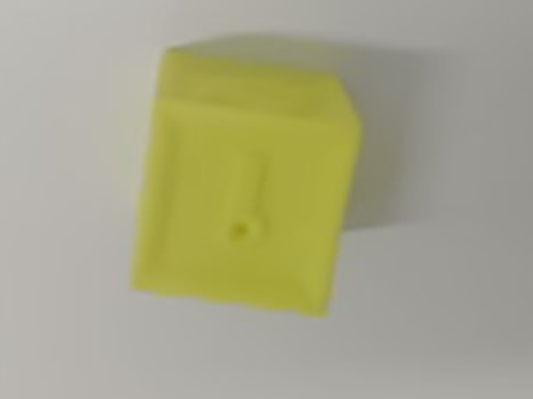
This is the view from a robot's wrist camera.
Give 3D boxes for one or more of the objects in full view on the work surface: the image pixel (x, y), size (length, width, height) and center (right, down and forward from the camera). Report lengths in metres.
1. yellow cube: [246, 193], [0.057, 0.052, 0.051], [-0.007, -0.008, 0.325] m

